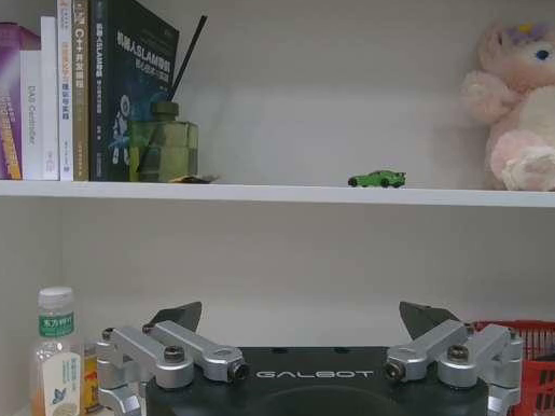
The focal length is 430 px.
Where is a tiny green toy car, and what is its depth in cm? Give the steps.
Location: (384, 179)
Edges: (349, 178), (405, 179)
Size in the image = √((405 - 349)² + (179 - 178)²) = 56 px
Actual size ≈ 7.9 cm
Depth = focal length × actual size / size in the image = 430 × 7.9 / 56 = 60.7 cm
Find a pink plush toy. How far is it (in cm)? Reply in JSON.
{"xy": [538, 96], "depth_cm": 62.0}
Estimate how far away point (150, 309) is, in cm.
75.7
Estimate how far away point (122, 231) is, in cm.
75.0
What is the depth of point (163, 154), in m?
0.613
